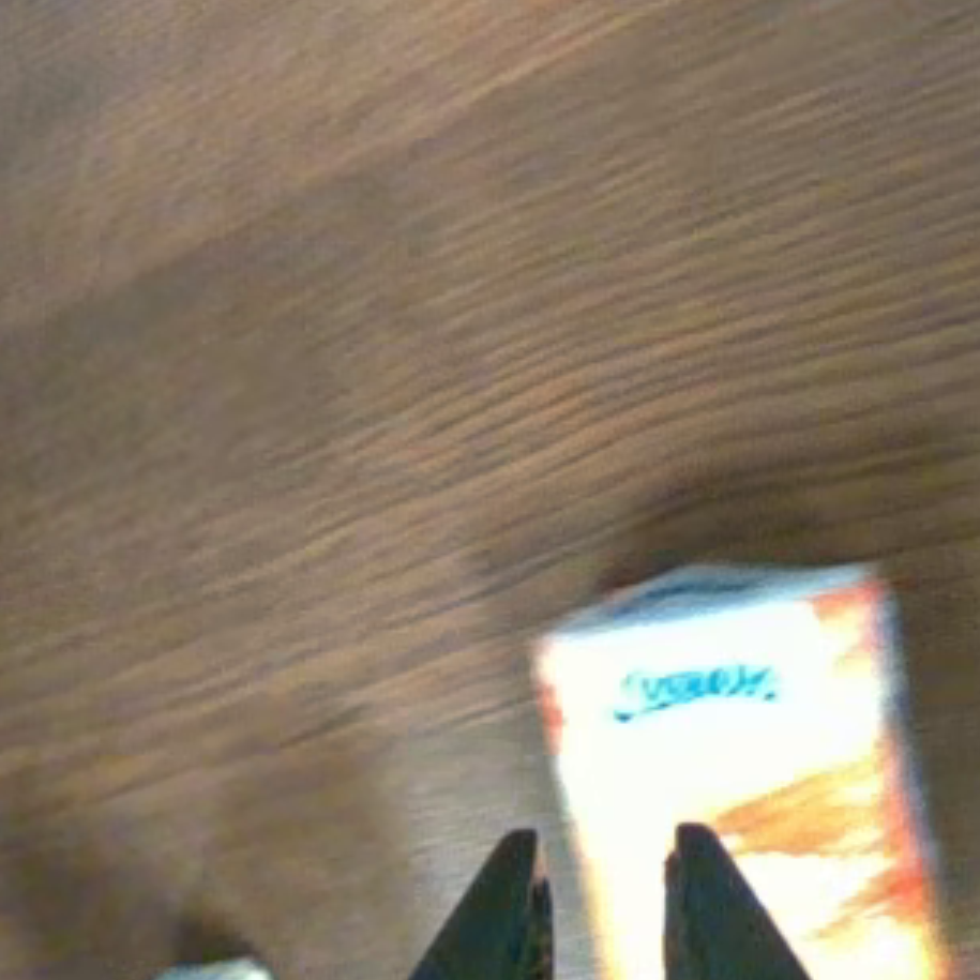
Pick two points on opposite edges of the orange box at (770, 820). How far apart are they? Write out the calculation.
Physical span ≈ 5.4 cm
Edge pixels: (579, 853), (918, 796)
Span in the image = √((918 − 579)² + (853 − 796)²) = 344 px
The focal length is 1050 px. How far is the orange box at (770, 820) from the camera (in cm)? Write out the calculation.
Distance from the camera = focal length × physical span / span in the image = 1050 × 5.4 / 344 = 16.5 cm
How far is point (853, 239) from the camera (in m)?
0.174
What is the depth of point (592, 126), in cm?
18.3
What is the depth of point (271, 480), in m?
0.205
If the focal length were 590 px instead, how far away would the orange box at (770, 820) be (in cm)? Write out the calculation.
Distance from the camera = focal length × physical span / span in the image = 590 × 5.4 / 344 = 9.3 cm
